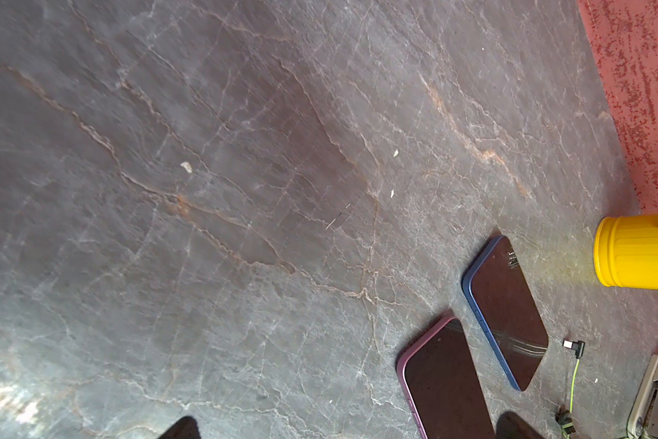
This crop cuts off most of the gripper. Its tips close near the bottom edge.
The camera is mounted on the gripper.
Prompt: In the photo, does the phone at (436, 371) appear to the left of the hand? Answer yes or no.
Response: No

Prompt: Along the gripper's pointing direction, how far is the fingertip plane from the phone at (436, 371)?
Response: 11.4cm

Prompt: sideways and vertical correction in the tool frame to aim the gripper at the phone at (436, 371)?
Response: Right 7.0cm, down 9.5cm

